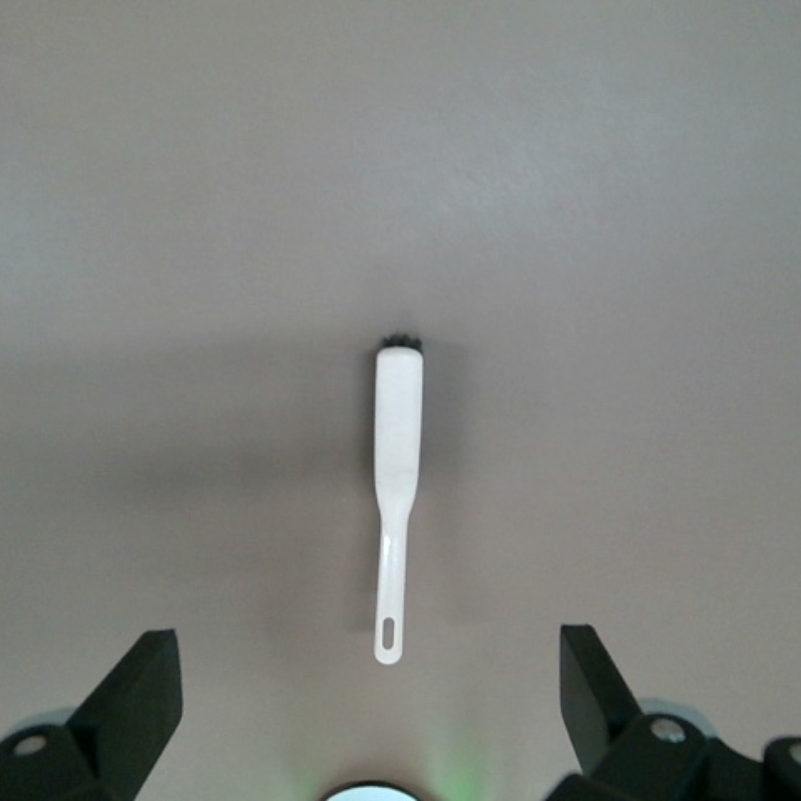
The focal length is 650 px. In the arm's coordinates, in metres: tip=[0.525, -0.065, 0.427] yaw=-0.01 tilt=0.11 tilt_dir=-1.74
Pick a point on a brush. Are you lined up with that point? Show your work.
Brush: at (396, 466)
Spot straight below the gripper: (403, 370)
Error right in the picture ≈ -0.007 m
Error up in the picture ≈ -0.084 m
Picture right, in the arm's axes = (cos(yaw), sin(yaw)) = (cos(-0.01), sin(-0.01)) = (1.000, -0.010)
Picture up, in the arm's axes = (-sin(yaw), cos(yaw)) = (0.010, 1.000)
Move = error right × picture right + error up × picture up = -0.007 × (1.000, -0.010) + (-0.084) × (0.010, 1.000) = (-0.008, -0.084) m
Target = tip + move = (0.525, -0.065) + (-0.008, -0.084) = (0.517, -0.149) m
Length of the move = √((-0.008)² + (-0.084)²) = 0.084 m
Lined up (within 0.02 m)? 0.084 ≥ 0.02, so no
